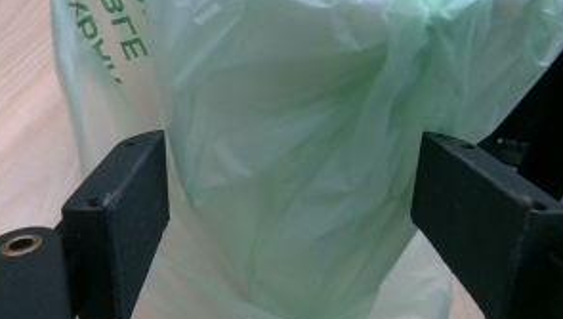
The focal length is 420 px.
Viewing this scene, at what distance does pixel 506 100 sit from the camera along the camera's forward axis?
99 millimetres

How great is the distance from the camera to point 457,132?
96mm

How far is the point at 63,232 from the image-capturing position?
63 millimetres

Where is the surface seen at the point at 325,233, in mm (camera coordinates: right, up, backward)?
(10, -17, -99)

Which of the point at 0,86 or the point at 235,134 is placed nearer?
the point at 235,134

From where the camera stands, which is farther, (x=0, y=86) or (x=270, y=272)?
(x=0, y=86)

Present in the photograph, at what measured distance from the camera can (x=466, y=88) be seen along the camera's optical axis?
0.284 ft

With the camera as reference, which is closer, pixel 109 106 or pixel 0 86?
pixel 109 106

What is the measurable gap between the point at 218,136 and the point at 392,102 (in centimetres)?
3.6

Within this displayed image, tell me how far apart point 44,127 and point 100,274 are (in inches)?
8.42

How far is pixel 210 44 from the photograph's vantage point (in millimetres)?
75

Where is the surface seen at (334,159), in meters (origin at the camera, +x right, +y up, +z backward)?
(0.011, 0.000, -0.087)

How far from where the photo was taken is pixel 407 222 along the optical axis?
0.107 meters

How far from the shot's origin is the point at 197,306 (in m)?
0.167

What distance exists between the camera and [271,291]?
0.114 meters

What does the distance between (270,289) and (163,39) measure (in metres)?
0.071

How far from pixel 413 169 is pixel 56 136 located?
0.713 feet
